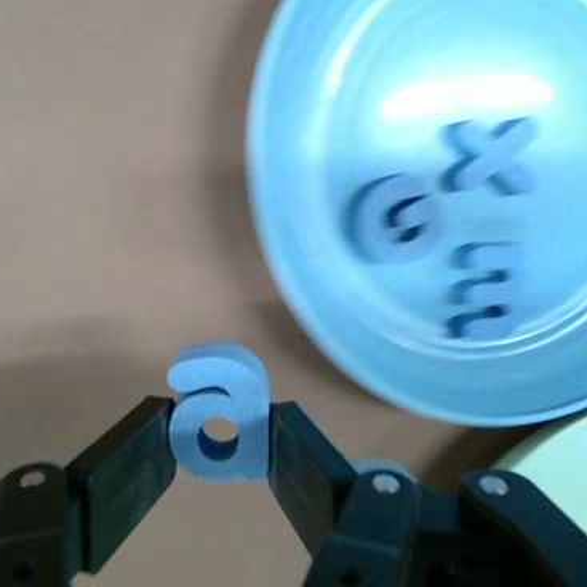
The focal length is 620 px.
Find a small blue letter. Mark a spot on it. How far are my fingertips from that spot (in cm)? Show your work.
Where the fingertips would meet: pixel (222, 444), depth: about 16.4 cm
Small blue letter: pixel (218, 413), depth: about 14.2 cm
Ahead = object depth - fingertip depth = 14.2 - 16.4 = -2.2 cm
Right of the fingertips: about 0.1 cm
Down from the fingertips: about -1.6 cm
Distance = sqrt(ahead^2 + right^2 + down^2) = sqrt((-2.2)^2 + 0.1^2 + (-1.6)^2) = 2.7 cm
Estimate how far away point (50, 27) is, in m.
0.200
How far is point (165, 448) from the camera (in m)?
0.149
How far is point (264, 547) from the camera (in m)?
0.234
